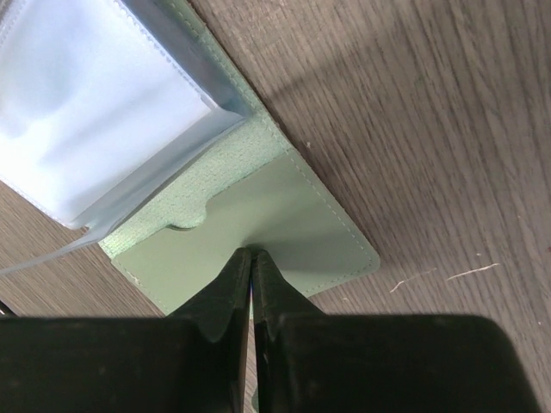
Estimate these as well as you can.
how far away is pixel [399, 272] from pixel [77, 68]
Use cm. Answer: 12.7 centimeters
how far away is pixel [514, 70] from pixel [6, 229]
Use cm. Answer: 22.5 centimeters
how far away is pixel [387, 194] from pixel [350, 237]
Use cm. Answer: 2.2 centimeters
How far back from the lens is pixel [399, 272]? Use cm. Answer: 14.2 centimeters
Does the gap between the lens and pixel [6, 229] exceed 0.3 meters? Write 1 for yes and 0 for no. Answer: 0
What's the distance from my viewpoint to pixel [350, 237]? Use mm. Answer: 136 millimeters
